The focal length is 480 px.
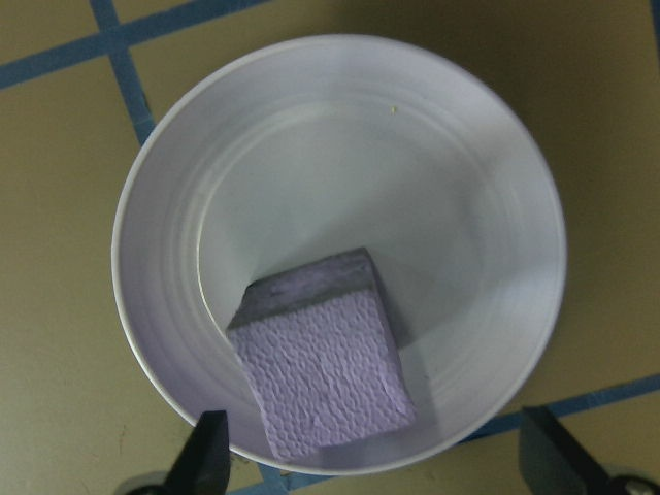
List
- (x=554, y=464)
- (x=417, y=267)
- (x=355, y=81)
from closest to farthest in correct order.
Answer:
(x=554, y=464), (x=355, y=81), (x=417, y=267)

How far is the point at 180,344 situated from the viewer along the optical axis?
22.6 centimetres

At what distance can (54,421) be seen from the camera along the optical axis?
9.83 inches

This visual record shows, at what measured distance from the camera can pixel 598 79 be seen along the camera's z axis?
0.219 meters

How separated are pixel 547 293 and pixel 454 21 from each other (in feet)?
0.424

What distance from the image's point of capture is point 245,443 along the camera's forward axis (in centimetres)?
22.7

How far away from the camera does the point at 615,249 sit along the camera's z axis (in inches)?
9.25

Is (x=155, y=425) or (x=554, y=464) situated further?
(x=155, y=425)

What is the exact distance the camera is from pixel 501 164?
0.696ft

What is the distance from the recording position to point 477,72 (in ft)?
0.714

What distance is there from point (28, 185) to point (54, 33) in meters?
0.071

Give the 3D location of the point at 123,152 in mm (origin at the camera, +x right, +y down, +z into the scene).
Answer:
(-100, -43, 224)

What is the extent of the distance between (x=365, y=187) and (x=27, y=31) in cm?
16.8

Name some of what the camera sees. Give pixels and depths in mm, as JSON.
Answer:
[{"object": "block", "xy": [325, 372], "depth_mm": 177}]

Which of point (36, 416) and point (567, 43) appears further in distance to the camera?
point (36, 416)

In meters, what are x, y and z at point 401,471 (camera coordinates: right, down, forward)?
(0.036, 0.123, 0.258)

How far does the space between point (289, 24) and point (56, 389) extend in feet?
0.708

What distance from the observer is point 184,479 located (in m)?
0.110
